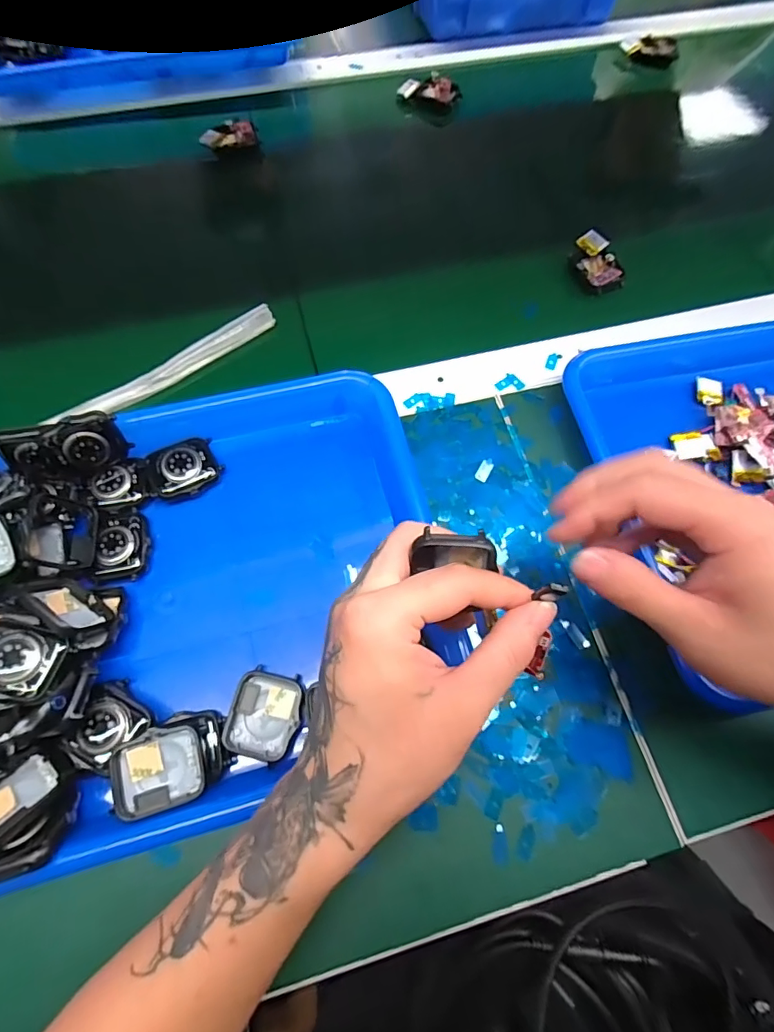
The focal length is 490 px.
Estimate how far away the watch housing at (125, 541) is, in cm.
30.6
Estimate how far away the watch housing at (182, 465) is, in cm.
32.5
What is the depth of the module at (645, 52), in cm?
56.5
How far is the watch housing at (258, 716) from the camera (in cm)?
27.6
